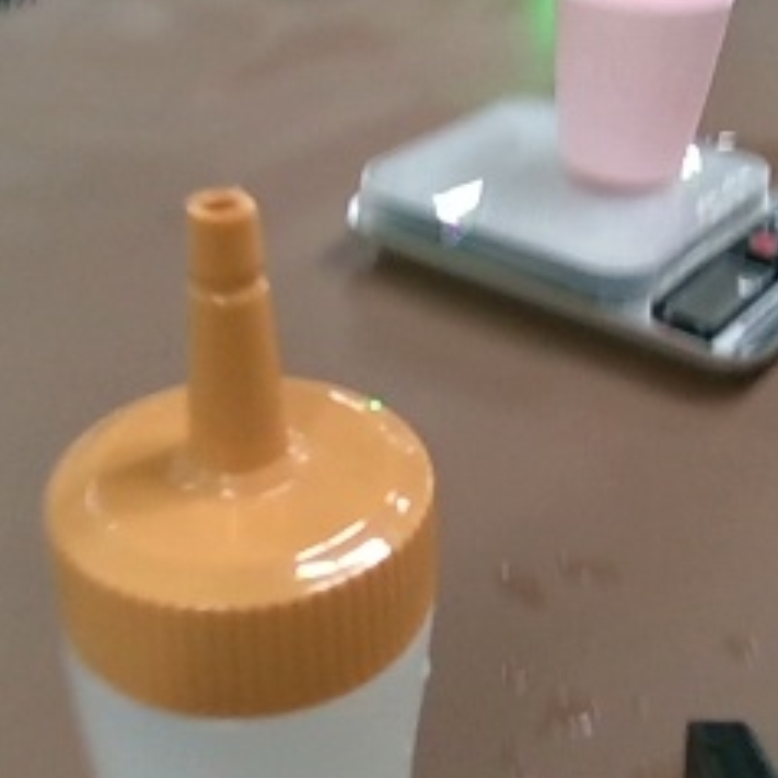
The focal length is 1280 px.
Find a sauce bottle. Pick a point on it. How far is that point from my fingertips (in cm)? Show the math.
Where the fingertips would meet: at (322, 744), depth ≈ 16.4 cm
Sauce bottle: at (241, 576), depth ≈ 15.4 cm
Ahead = object depth − fingertip depth = 15.4 − 16.4 = -1.0 cm
Right of the fingertips ≈ -0.9 cm
Down from the fingertips ≈ -2.4 cm
Straight-line distance = √(ahead² + right² + down²) = √((-1.0)² + (-0.9)² + (-2.4)²) = 2.8 cm
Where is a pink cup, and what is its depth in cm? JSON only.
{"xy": [645, 70], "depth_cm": 52.0}
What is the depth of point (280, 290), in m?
0.551
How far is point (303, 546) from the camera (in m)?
0.158
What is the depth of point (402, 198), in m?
0.547
